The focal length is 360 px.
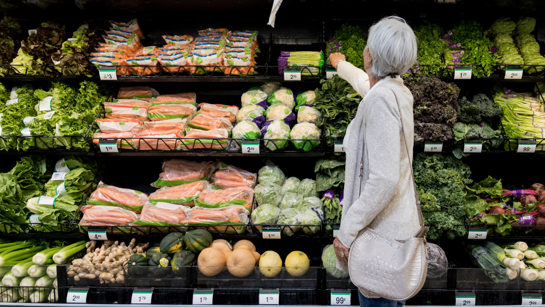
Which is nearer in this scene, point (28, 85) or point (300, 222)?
point (300, 222)

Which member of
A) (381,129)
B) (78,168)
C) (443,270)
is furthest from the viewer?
(78,168)

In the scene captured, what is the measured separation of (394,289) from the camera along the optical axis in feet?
4.85

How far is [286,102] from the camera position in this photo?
277cm

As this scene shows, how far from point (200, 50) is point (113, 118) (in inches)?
32.2

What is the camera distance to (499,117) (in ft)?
8.43

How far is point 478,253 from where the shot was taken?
2535 mm

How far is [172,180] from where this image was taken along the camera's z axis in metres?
2.76

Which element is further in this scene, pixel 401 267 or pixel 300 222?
pixel 300 222

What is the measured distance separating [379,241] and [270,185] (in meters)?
1.21

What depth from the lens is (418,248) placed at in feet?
4.90

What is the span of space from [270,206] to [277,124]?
0.57m

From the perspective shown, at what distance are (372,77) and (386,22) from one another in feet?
0.76

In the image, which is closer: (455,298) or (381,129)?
(381,129)

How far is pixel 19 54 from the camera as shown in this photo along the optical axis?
105 inches

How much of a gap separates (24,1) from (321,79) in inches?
87.1

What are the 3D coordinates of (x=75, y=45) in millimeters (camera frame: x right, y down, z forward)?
(-1396, -765, 2529)

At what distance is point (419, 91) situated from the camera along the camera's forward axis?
2.38 m

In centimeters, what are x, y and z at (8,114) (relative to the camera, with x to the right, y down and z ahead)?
(-194, -29, 262)

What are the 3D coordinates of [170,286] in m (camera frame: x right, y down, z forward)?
(-0.65, 0.85, 2.28)

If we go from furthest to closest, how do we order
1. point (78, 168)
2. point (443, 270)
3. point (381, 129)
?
point (78, 168), point (443, 270), point (381, 129)

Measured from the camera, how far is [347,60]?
253cm

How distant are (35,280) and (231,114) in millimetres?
1789
